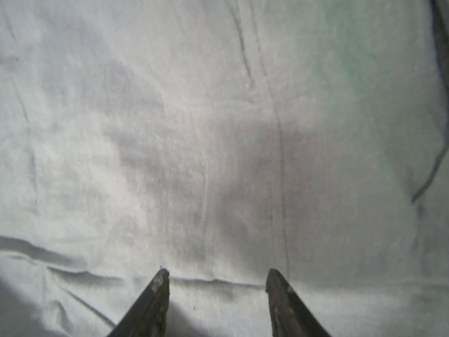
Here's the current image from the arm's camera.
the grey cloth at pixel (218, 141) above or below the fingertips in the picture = above
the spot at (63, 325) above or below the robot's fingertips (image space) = below
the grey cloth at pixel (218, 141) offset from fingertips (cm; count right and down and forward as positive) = 0.3, -4.7, 5.8
